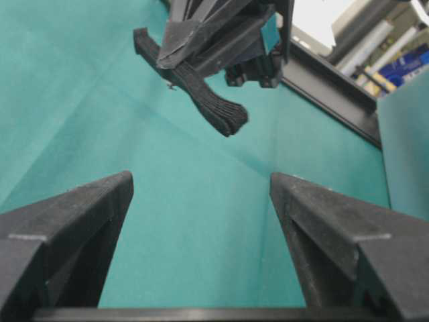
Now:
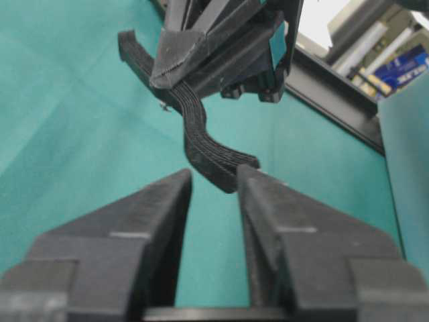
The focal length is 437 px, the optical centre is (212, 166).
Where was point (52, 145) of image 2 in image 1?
[79, 133]
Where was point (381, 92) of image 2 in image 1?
[385, 91]
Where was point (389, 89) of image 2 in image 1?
[393, 87]
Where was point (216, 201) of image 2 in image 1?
[223, 187]
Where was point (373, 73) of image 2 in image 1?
[378, 71]
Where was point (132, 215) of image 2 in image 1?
on the gripper
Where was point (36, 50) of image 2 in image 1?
[63, 48]
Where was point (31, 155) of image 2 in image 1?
[61, 142]
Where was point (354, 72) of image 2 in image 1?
[359, 71]
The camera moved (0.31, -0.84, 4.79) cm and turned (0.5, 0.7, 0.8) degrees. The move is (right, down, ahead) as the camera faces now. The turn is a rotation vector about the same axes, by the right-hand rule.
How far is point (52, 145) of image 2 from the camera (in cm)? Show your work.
Match in image 1: (79, 133)
Lens distortion: small
Without the rotation = (79, 133) rotated by (-0.5, -0.7, -0.8) degrees = (73, 139)
Parallax in x = 73 − 52 = 21 px
Pixels from centre = 73 − 212 = -139 px
Depth = (focal length × move right − pixels from centre × move ahead) ÷ parallax = (437 × 0.31 − (-139) × 4.79) ÷ 21 = (135.47 − (-665.81)) ÷ 21 = 801.28 ÷ 21 = 38.2 cm
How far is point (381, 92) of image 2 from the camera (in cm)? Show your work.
Match in image 1: (385, 91)
Lens distortion: small
Without the rotation = (385, 91) rotated by (-0.5, -0.7, -0.8) degrees = (378, 93)
Parallax in x = 378 − 381 = -3 px, too small to triangulate
Estimated depth ≈ 258.3 cm
